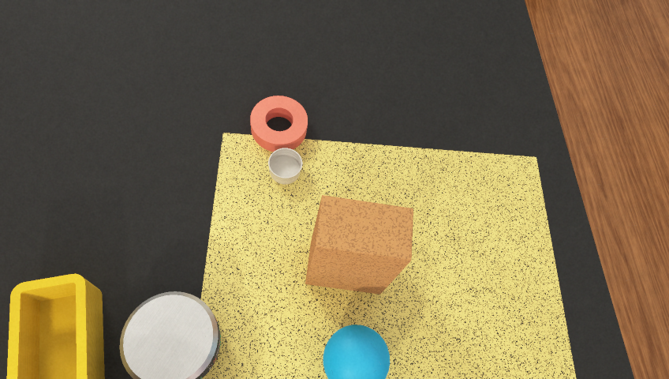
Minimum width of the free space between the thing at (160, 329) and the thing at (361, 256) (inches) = 4
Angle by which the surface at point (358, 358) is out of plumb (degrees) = 82
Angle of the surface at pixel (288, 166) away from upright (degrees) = 90
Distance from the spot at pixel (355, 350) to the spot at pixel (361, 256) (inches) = 3
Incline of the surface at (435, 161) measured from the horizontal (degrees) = 0
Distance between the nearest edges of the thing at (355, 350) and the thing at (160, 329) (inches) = 4
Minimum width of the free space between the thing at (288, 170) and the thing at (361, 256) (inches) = 3
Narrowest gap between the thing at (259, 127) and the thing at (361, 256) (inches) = 4
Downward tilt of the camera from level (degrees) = 64
